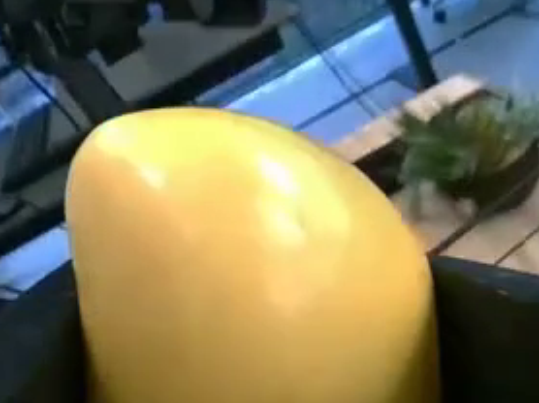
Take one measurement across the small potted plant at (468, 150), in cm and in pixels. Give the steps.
Real size: about 9.0 cm
Edge pixels: (464, 197), (474, 99)
Apparent size = sqrt((474 - 464)^2 + (197 - 99)^2) = 99 px
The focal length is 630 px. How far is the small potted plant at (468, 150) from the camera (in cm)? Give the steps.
Distance from the camera = focal length * real size / apparent size = 630 * 9.0 / 99 = 57.3 cm
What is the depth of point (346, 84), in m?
3.217
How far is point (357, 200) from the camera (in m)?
0.088
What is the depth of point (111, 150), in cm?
9.2
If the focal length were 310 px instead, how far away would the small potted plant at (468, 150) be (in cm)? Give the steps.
Distance from the camera = focal length * real size / apparent size = 310 * 9.0 / 99 = 28.2 cm
